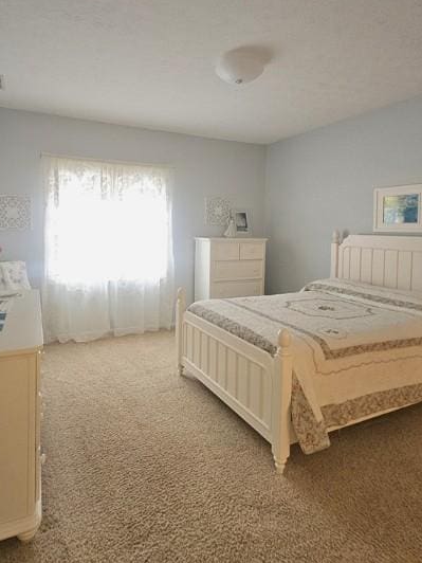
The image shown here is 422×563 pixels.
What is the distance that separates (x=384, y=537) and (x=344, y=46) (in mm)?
2726

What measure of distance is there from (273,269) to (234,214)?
0.98 m

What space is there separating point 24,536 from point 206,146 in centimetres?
421

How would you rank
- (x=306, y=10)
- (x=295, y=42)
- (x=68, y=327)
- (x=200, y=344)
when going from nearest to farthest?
1. (x=306, y=10)
2. (x=295, y=42)
3. (x=200, y=344)
4. (x=68, y=327)

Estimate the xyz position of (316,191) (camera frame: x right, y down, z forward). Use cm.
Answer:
(129, -113, 418)

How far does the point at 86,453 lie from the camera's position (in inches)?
82.9

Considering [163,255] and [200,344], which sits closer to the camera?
[200,344]

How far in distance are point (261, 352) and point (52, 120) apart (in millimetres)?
3307

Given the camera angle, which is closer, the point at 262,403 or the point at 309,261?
the point at 262,403

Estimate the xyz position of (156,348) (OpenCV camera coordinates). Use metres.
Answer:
(-0.62, 0.72, 3.82)

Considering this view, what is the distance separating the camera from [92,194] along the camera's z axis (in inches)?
148

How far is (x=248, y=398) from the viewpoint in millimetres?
2305

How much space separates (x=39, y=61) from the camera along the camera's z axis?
229 cm

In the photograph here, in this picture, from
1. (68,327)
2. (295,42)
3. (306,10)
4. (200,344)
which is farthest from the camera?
(68,327)

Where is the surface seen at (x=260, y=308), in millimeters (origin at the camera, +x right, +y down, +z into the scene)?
(390, 200, 2817)

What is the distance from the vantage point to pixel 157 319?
4.40m

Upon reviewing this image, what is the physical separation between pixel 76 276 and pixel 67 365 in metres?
1.05

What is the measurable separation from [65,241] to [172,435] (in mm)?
2442

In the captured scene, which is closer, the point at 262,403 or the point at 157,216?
the point at 262,403

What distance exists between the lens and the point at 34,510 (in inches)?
59.9

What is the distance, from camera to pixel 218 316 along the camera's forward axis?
2.65m

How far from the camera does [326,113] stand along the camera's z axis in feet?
11.6

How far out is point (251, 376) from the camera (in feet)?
7.42
